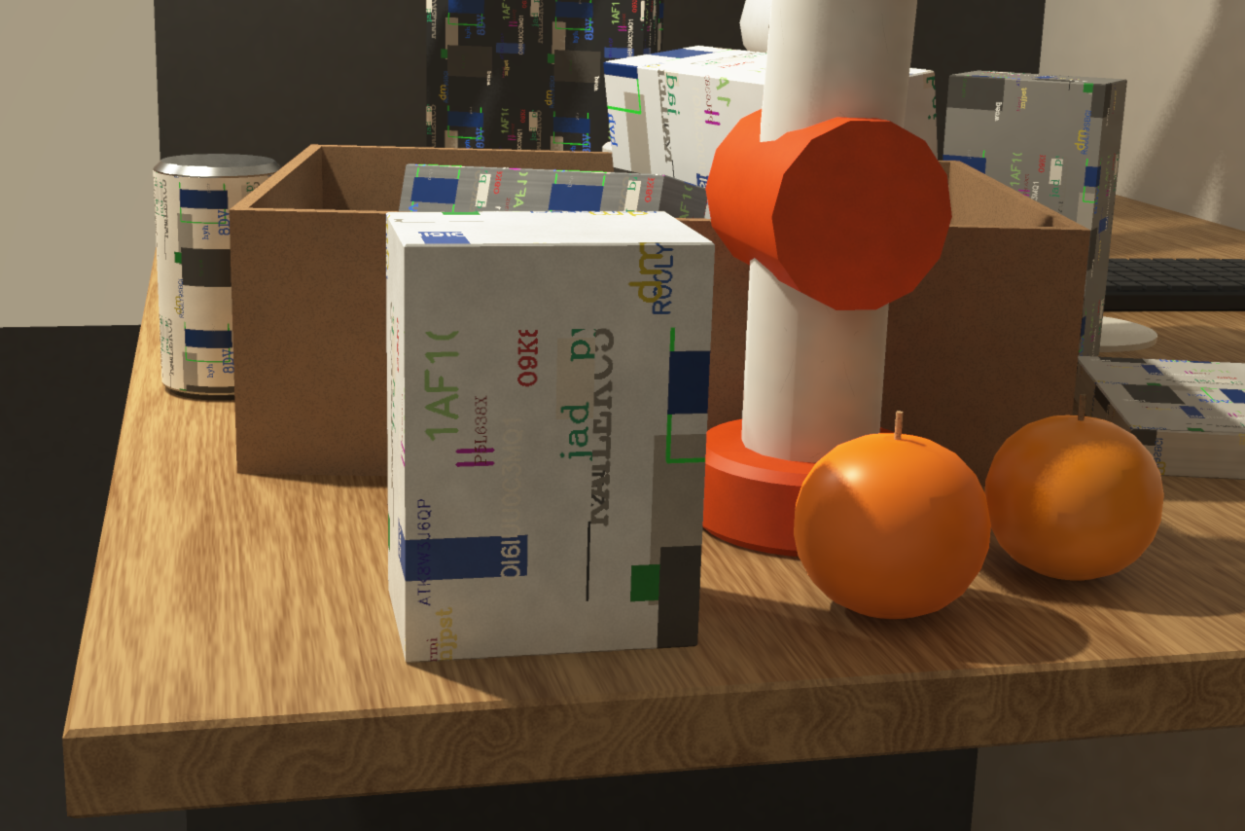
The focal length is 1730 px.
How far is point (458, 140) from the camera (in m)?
1.335
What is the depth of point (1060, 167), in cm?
100.1
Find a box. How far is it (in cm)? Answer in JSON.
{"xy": [546, 431], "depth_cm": 57.1}
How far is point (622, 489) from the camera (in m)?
0.582
